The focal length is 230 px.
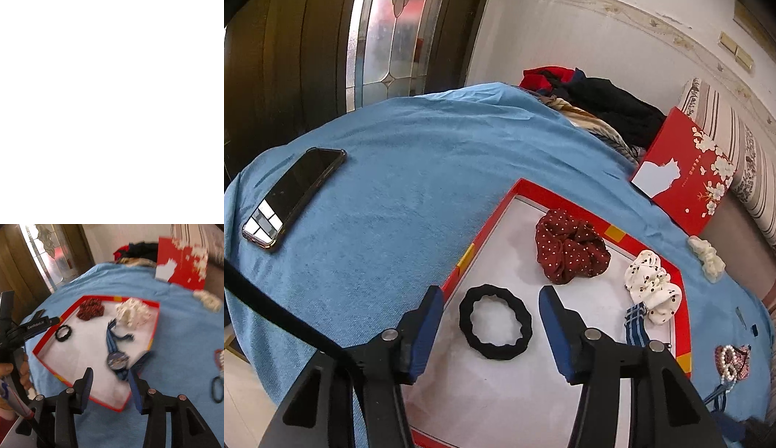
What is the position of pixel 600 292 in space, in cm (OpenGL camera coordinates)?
(10.4, -7.0, -20.8)

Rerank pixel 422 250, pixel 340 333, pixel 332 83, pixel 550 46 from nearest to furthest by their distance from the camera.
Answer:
pixel 340 333
pixel 422 250
pixel 332 83
pixel 550 46

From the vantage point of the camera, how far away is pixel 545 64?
0.769 metres

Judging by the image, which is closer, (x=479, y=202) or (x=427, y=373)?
(x=427, y=373)

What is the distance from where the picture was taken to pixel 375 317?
135 mm

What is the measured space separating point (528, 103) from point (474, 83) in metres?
0.605

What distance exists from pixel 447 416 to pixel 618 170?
0.541 metres

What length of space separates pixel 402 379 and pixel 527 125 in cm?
50.3

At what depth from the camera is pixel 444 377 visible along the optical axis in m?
0.120

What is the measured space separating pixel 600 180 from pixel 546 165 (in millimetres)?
120

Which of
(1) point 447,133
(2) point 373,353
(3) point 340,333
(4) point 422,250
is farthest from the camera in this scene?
(1) point 447,133

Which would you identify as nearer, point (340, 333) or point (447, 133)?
point (340, 333)

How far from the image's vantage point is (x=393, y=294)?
0.498 ft

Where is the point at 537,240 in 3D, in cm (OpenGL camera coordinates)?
(3.4, -1.6, -20.7)

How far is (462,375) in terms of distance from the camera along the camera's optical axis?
12.4 cm

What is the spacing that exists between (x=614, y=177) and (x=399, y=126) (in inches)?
17.19

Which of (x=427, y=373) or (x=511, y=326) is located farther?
(x=511, y=326)

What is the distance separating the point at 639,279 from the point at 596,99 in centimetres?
61.5

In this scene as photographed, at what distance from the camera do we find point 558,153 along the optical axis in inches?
16.59

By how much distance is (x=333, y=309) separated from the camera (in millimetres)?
127

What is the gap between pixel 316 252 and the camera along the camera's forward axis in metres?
0.149

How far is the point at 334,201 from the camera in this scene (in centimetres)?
18.9

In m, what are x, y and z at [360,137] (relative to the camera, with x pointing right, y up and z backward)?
(-0.212, 0.137, -0.279)
